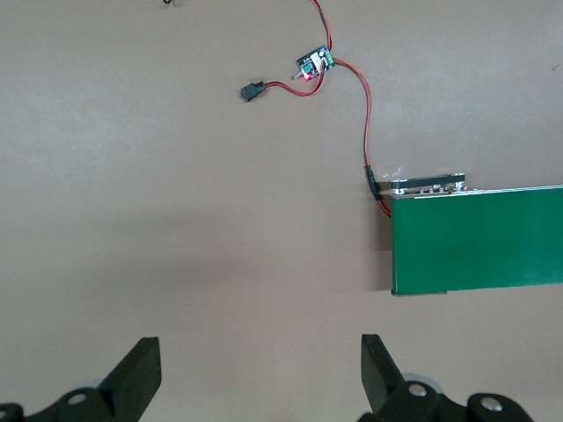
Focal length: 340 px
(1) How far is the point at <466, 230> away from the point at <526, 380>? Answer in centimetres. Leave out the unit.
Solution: 35.3
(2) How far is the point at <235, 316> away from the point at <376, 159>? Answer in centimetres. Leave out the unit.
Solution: 36.4
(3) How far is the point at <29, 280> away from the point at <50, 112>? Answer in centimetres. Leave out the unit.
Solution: 29.6
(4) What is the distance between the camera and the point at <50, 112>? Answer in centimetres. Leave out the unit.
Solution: 54.4
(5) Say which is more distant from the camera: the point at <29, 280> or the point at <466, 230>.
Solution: point at <29, 280>
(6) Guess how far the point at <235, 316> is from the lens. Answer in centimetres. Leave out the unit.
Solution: 60.8
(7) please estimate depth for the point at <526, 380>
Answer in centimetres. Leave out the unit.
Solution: 62.1
